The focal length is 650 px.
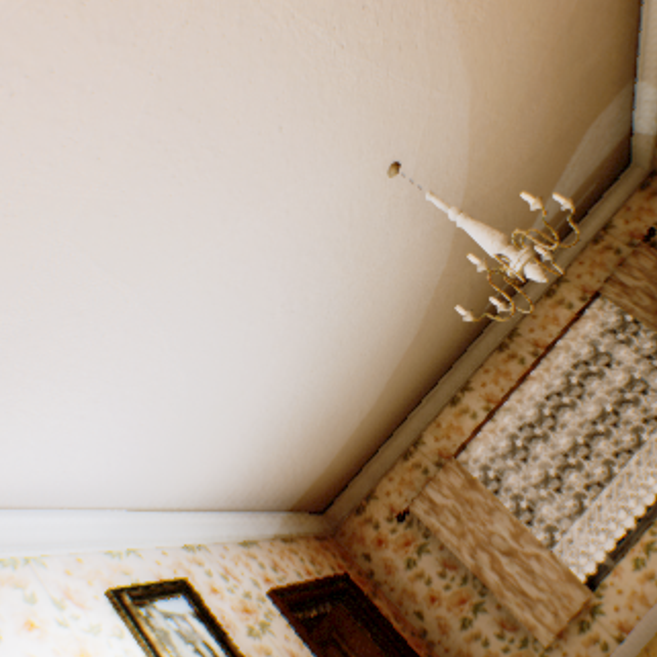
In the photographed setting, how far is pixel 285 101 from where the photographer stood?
3086mm

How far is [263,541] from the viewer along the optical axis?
19.5 feet

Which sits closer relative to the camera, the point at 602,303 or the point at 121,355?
the point at 121,355

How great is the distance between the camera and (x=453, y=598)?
678cm

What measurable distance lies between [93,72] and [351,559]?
6.01 m

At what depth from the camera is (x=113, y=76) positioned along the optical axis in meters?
2.46

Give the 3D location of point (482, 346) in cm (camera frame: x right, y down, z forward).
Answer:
(176, 21, 728)

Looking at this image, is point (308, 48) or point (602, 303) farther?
point (602, 303)

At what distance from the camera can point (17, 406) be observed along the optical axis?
10.6ft

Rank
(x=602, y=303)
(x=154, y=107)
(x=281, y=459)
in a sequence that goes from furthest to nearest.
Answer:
(x=602, y=303), (x=281, y=459), (x=154, y=107)

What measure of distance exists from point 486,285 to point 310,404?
2284mm

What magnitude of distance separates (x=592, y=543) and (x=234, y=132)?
5.56 metres

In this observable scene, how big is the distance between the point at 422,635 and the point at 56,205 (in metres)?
5.92

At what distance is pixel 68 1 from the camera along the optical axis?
7.17 ft

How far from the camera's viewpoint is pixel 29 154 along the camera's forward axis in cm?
244

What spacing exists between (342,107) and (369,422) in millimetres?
3916

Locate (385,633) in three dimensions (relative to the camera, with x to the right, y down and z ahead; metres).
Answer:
(0.56, 2.86, 6.18)

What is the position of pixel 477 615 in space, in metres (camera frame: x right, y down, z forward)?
(1.55, 2.93, 6.65)

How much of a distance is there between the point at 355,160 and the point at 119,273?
1458mm

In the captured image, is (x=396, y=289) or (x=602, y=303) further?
(x=602, y=303)

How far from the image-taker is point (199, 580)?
4647 mm

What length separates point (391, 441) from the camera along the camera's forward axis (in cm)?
736

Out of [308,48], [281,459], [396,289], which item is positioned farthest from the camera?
[281,459]
